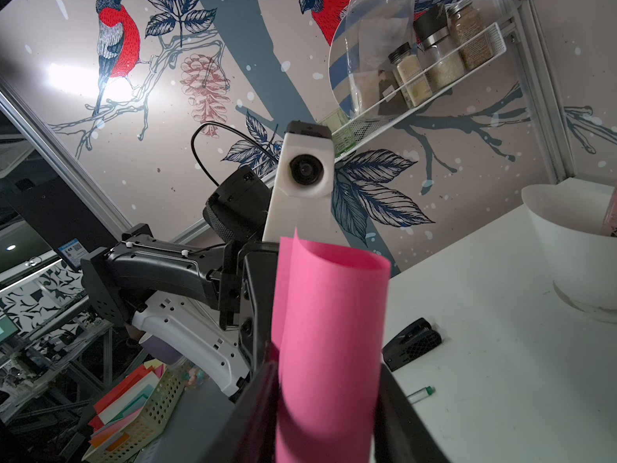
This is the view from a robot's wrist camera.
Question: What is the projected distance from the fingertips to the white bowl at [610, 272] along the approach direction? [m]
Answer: 0.191

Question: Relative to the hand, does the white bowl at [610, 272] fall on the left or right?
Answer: right

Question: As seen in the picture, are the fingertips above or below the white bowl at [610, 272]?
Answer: below

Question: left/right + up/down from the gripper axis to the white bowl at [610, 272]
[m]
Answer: right 0.335 and down 0.095

